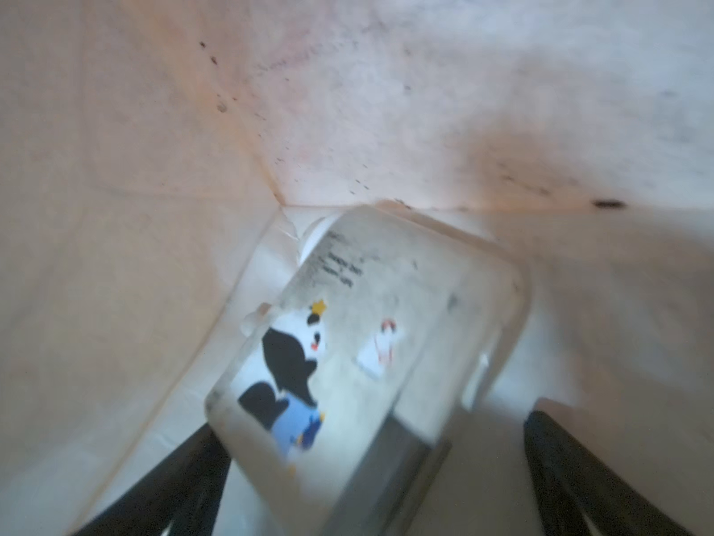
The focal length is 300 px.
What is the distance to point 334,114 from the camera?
0.425 feet

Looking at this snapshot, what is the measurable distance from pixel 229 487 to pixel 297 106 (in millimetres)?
143

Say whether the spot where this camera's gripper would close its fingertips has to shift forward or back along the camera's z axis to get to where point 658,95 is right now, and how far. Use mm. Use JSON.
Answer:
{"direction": "back", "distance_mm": 19}

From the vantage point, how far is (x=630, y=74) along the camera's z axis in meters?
0.08

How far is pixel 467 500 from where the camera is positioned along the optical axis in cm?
9.3

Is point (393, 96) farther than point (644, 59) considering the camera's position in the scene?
Yes

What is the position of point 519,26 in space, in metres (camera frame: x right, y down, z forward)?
(0.045, -0.062, 0.079)

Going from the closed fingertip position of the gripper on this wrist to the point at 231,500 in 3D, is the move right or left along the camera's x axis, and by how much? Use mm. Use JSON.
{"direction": "left", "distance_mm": 51}

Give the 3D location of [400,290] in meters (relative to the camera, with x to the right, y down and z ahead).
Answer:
(0.012, 0.006, 0.082)

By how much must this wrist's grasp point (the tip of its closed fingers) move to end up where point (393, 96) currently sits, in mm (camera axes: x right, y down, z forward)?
(7, -110, 17)

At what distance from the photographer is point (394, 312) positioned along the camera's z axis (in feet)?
0.26

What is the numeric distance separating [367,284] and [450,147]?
0.07 metres

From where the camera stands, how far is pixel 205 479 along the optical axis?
8.6 cm

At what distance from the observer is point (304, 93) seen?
0.13 m

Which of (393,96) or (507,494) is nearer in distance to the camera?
(507,494)

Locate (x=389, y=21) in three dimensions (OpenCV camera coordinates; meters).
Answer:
(0.011, -0.073, 0.093)

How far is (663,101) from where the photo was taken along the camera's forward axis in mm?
77

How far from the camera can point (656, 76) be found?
2.91 inches

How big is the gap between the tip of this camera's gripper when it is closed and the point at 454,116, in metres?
0.11

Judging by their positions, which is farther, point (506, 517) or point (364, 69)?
point (364, 69)

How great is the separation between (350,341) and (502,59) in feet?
0.29

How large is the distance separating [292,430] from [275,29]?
124mm

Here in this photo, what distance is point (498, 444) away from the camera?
0.314 feet

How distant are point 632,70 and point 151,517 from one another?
0.504 ft

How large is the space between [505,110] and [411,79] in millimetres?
34
